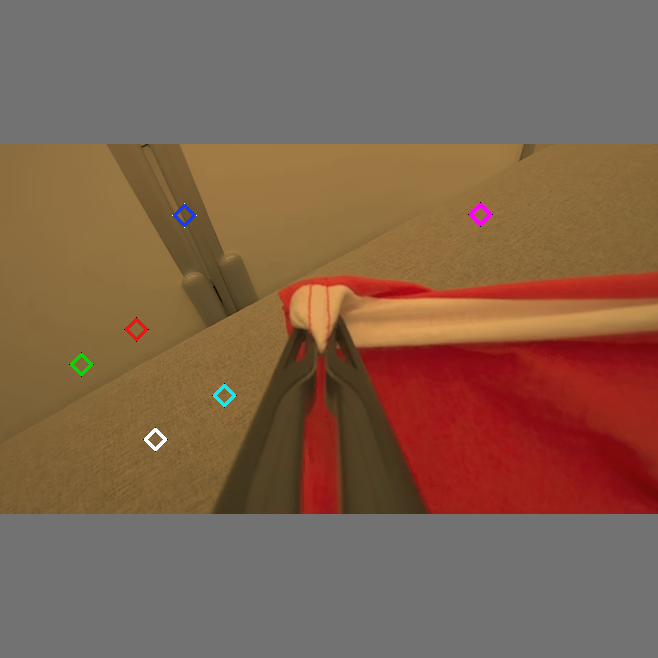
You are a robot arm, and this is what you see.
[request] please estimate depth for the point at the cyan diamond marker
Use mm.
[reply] roughly 199mm
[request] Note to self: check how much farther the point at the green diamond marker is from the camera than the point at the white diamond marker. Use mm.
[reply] roughly 282mm
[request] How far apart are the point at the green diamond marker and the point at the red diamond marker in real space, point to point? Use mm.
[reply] roughly 98mm
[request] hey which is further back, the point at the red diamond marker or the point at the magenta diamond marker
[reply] the point at the red diamond marker
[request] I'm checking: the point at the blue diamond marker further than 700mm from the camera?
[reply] no
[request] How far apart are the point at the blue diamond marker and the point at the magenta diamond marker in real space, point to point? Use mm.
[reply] roughly 387mm
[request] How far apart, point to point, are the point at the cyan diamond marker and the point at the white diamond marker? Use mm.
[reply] roughly 46mm
